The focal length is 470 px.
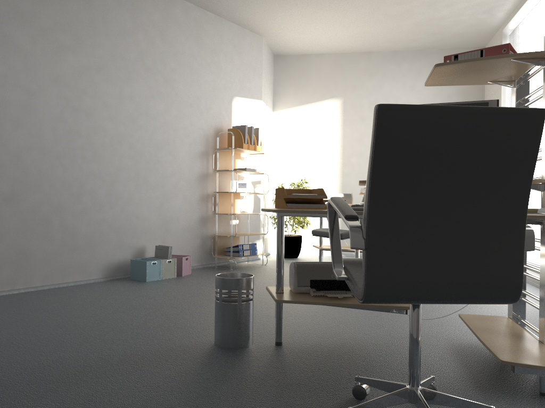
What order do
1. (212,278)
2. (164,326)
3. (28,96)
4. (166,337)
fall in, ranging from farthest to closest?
(212,278), (28,96), (164,326), (166,337)

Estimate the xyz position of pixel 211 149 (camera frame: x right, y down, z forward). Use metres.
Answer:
(-0.73, -0.65, 5.58)

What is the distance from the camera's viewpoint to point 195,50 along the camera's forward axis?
5.35 m

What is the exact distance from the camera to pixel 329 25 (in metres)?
5.89

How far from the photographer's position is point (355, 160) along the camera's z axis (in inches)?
272

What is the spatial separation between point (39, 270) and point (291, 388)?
2898 millimetres

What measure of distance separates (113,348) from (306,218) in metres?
4.83

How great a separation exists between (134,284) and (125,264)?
436mm

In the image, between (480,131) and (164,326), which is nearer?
(480,131)

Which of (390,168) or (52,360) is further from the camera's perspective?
(52,360)

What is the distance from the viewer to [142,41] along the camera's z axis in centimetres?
478

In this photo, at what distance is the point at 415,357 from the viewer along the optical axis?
1.64 m

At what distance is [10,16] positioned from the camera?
3.77 m

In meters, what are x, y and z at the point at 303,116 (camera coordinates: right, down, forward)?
(0.46, -1.31, 7.04)

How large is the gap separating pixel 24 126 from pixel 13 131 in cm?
10

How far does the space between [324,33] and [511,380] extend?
16.7ft

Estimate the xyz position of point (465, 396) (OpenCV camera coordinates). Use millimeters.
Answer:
(769, 769, 1882)

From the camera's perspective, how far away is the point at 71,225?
4.20 metres

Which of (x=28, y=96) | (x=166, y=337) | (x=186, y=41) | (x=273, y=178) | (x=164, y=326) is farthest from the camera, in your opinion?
(x=273, y=178)

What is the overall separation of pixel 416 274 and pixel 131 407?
3.74 ft

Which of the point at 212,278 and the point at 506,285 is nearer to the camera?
the point at 506,285

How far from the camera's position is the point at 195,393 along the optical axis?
6.14 ft

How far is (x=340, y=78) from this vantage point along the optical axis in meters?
6.94
